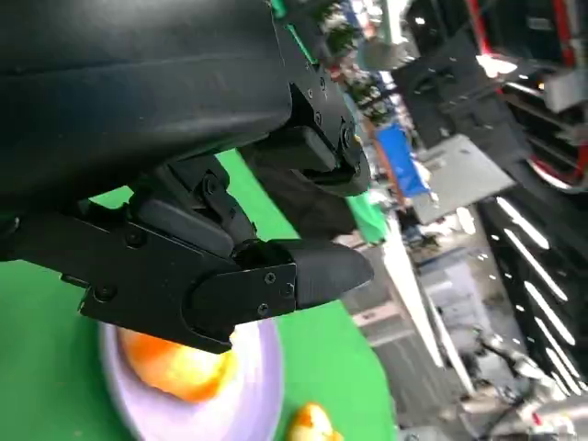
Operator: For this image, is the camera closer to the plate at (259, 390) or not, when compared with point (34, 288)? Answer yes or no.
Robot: No.
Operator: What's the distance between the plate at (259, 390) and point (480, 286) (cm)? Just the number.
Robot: 608.8
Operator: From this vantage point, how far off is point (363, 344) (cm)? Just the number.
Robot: 70.8
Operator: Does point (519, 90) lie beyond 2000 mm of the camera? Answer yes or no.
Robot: Yes.
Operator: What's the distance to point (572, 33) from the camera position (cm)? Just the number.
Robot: 371.9
